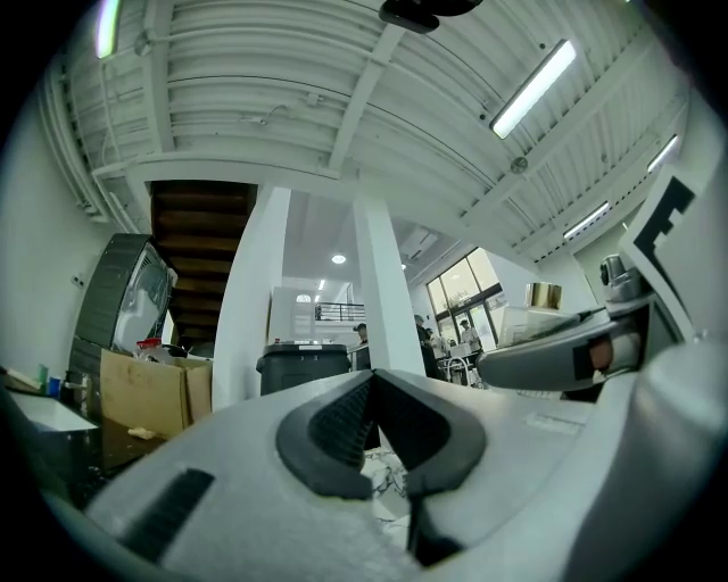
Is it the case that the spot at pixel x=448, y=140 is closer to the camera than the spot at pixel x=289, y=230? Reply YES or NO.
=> YES.
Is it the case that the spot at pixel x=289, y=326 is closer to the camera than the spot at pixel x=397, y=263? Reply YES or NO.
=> NO.
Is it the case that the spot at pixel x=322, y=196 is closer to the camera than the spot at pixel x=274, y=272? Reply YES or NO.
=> YES.
